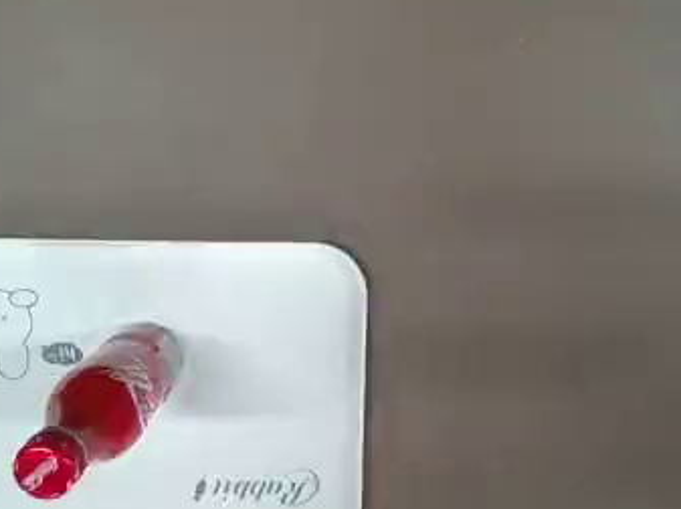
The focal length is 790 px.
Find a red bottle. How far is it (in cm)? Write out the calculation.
Location: (104, 404)
Edges: (64, 378), (131, 445)
Span in pixels = √((131 - 64)² + (445 - 378)²) = 95 px
Actual span ≈ 5.0 cm
Distance from the camera = focal length × actual span / span in pixels = 790 × 5.0 / 95 = 41.6 cm
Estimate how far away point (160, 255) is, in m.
0.509
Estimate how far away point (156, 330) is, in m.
0.513
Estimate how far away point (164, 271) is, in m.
0.511
